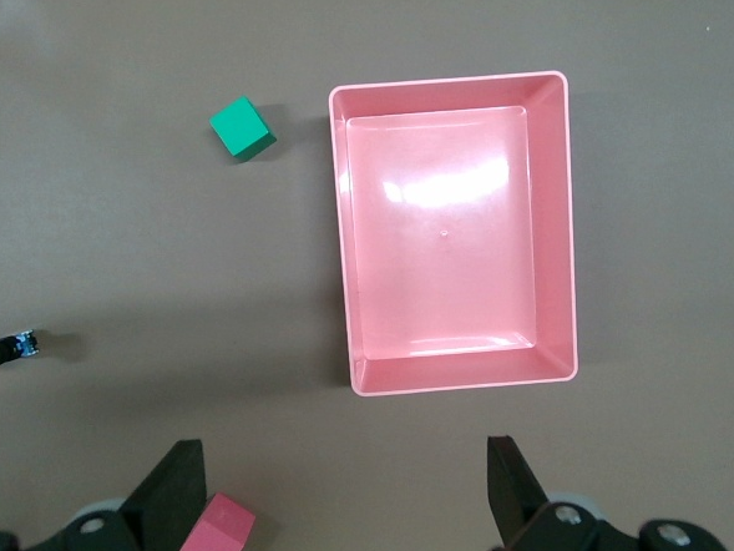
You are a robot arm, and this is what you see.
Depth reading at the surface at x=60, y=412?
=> Approximately 622 mm
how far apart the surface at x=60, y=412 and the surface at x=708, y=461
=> Approximately 838 mm
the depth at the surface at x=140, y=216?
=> Approximately 590 mm
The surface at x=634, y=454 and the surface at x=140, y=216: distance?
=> Approximately 693 mm
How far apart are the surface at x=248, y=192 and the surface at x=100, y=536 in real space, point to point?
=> Approximately 514 mm
